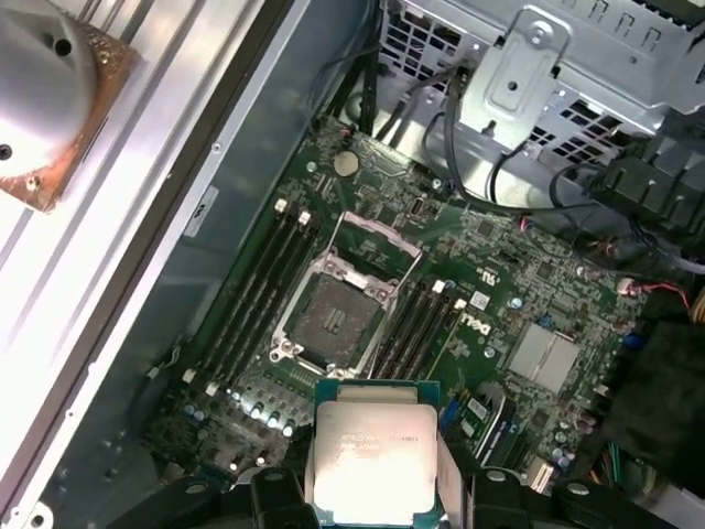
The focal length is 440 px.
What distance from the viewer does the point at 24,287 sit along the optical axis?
1.198ft

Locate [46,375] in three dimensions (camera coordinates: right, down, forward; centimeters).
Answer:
(-25.5, 8.9, 36.3)

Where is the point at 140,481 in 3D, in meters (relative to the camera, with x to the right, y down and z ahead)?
(-0.132, 0.133, 0.272)

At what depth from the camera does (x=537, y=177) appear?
1.199ft

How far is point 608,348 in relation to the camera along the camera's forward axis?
34.8cm

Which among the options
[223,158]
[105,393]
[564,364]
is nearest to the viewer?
[223,158]

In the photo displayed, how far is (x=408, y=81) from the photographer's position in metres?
0.368

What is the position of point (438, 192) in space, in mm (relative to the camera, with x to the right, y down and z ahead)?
(71, -61, 351)

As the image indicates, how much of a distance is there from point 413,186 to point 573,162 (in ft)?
0.445

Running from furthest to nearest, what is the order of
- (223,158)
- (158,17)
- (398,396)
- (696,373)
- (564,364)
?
(158,17), (564,364), (696,373), (223,158), (398,396)

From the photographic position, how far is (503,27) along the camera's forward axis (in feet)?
0.895

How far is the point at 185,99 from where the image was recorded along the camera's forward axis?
37.0 cm

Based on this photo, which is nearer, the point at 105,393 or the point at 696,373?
the point at 105,393

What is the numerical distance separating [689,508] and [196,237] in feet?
1.076

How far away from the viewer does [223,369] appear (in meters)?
0.341

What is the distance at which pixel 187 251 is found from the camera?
247mm

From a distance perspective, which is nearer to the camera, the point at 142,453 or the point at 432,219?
the point at 142,453

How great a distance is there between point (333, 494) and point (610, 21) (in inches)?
12.30

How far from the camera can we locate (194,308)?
32.6 centimetres

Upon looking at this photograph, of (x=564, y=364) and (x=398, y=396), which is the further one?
(x=564, y=364)

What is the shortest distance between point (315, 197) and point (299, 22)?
0.519 ft

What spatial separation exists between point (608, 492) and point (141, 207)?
1.218 feet

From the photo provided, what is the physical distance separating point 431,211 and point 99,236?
0.276 m
